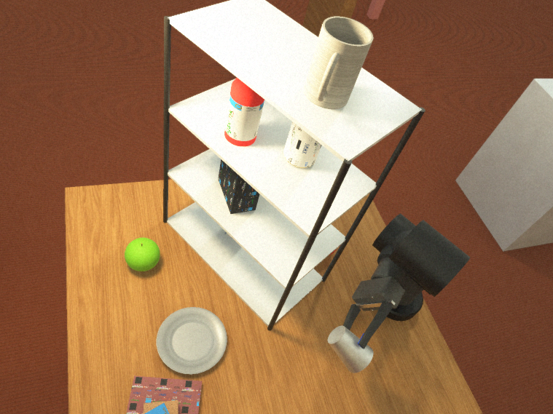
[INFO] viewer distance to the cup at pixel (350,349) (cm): 85.5
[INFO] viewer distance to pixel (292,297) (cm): 110.2
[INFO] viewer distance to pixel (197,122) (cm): 87.1
